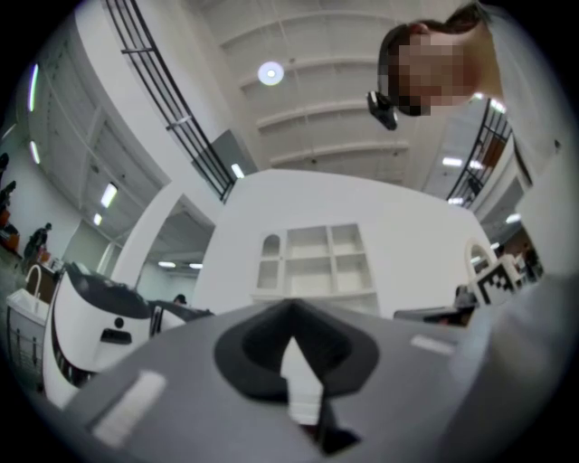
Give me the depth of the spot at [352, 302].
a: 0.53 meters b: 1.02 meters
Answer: b
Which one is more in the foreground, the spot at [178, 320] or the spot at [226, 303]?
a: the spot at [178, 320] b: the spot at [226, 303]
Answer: a
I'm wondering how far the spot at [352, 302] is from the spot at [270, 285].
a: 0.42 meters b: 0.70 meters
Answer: b
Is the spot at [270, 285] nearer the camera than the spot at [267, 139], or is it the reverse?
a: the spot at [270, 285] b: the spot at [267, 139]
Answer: a
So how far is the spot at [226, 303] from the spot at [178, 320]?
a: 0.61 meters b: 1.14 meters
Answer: a
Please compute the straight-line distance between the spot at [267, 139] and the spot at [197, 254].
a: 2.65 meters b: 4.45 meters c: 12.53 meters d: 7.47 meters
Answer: b
